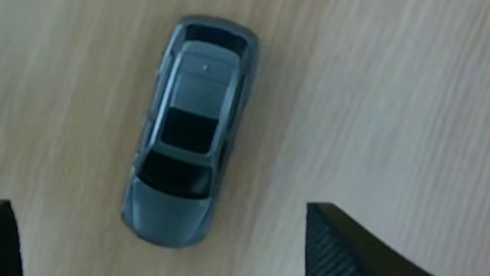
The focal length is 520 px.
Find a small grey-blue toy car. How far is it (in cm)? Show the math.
Location: (190, 130)
Edge pixels: (156, 242), (221, 20)
Apparent size = √((221 - 156)² + (242 - 20)²) = 231 px
Physical size ≈ 6.7 cm
Distance = focal length · physical size / apparent size = 520 · 6.7 / 231 = 15.1 cm
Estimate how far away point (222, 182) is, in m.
0.162
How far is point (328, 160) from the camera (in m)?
0.164
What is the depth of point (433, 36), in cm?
16.2
